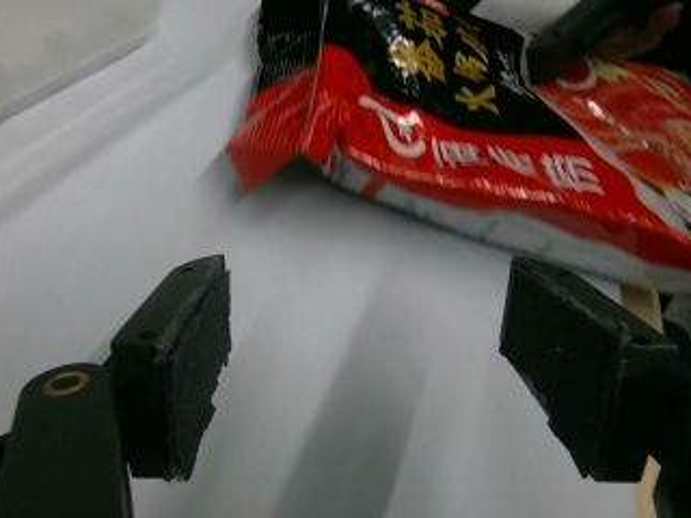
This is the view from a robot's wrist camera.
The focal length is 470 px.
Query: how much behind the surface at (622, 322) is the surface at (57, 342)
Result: About 37 millimeters.
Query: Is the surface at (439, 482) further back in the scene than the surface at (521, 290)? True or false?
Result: True.
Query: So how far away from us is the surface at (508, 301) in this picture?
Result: About 99 millimeters.
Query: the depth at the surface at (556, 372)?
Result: About 83 millimeters.
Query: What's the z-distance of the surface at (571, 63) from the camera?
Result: About 203 millimeters.
